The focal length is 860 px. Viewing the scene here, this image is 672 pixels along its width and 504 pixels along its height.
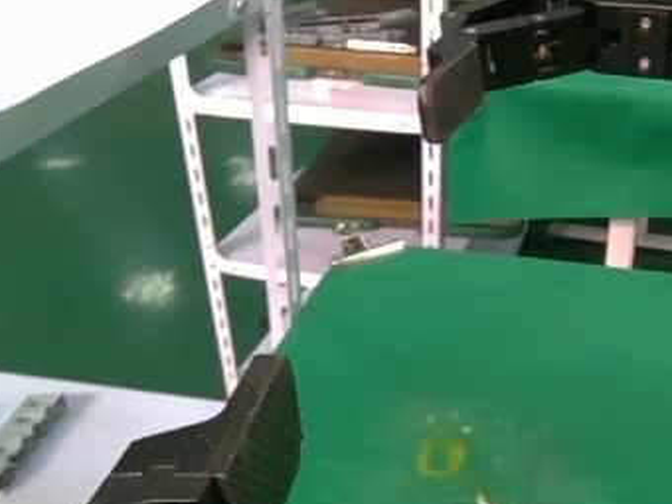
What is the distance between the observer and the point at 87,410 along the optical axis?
814mm

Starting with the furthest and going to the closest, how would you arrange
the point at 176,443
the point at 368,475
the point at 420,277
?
1. the point at 420,277
2. the point at 368,475
3. the point at 176,443

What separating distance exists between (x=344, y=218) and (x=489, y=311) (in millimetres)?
1102

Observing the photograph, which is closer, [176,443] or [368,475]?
[176,443]

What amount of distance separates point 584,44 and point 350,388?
14.69 inches

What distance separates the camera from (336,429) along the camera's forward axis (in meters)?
0.60

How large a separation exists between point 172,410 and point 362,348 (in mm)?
221

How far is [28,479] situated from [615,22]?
0.62 meters

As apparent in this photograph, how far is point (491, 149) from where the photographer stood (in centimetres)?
132.6

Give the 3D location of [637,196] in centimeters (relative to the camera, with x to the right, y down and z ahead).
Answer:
(47.7, -9.0, 131.6)

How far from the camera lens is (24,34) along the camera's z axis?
1.662ft

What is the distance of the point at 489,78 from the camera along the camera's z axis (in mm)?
319

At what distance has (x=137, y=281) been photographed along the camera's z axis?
98.59 inches

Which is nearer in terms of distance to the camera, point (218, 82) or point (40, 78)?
point (40, 78)

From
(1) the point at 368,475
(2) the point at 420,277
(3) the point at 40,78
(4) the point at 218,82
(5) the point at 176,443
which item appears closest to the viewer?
(5) the point at 176,443

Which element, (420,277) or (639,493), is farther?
(420,277)

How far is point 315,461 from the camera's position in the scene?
1.882 feet

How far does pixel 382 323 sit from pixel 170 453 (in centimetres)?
58.2

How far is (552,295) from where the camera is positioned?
73.2cm

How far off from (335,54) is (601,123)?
0.52 meters

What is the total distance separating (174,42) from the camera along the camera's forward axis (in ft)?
1.70

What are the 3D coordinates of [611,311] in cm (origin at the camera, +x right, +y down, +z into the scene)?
(23.3, 4.9, 70.3)

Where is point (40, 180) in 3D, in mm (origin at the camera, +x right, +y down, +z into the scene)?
(-945, -225, 3095)
